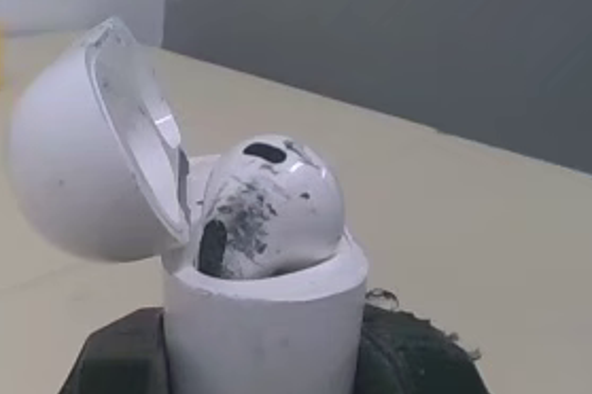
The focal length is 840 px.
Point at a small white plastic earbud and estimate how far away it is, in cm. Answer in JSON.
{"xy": [274, 219], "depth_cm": 7.6}
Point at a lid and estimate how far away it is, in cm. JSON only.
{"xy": [94, 140], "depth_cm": 7.2}
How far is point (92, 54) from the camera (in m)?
0.075
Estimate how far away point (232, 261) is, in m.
0.076
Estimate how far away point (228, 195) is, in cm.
7.7
